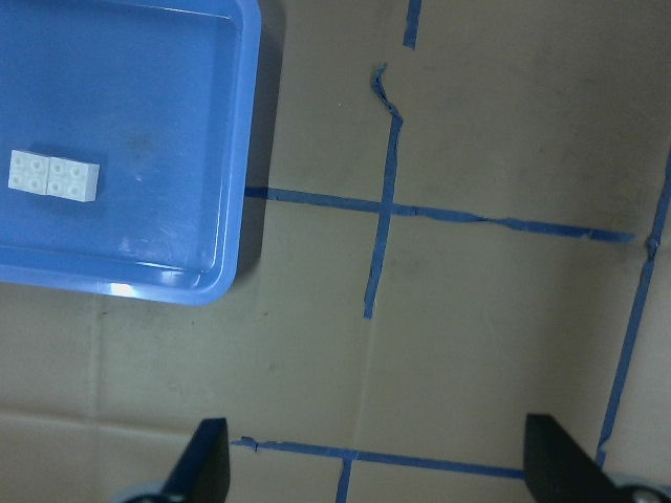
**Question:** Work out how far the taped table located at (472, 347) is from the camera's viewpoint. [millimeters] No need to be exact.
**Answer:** 445

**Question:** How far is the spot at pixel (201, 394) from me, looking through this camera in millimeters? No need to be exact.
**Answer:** 455

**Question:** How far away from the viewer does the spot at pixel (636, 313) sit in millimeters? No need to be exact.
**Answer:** 439

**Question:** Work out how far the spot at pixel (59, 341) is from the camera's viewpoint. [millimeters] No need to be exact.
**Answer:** 448

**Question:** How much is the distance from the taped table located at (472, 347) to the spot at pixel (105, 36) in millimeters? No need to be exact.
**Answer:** 416

